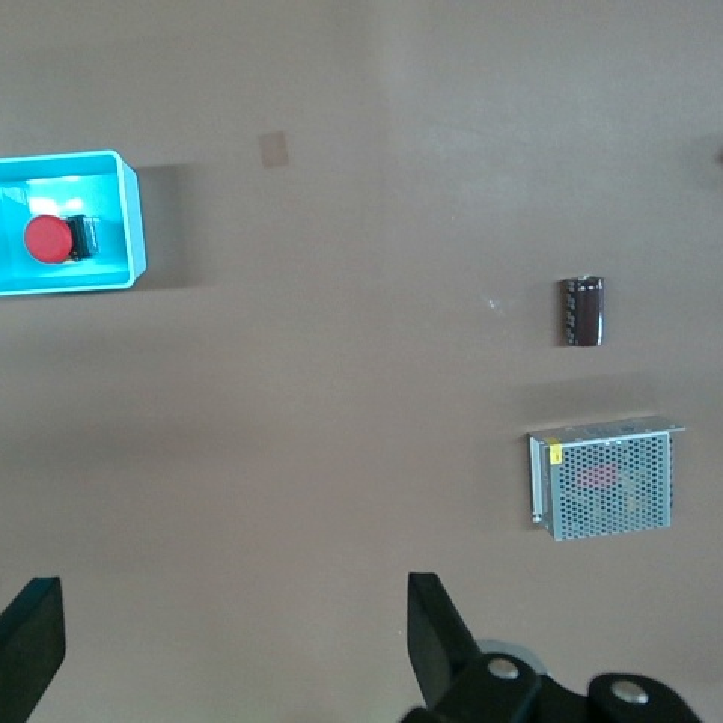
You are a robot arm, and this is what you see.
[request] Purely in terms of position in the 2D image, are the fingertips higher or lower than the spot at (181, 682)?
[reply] Higher
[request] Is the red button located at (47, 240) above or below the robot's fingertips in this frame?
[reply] Above
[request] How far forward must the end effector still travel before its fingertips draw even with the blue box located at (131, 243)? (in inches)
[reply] 12.9in
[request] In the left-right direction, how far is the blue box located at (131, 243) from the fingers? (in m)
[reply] 0.109m left
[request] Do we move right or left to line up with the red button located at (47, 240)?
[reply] Left
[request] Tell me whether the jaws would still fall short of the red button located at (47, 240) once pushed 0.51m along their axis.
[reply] No
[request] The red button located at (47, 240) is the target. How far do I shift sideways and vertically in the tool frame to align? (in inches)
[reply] 6.8in left; 5.4in up
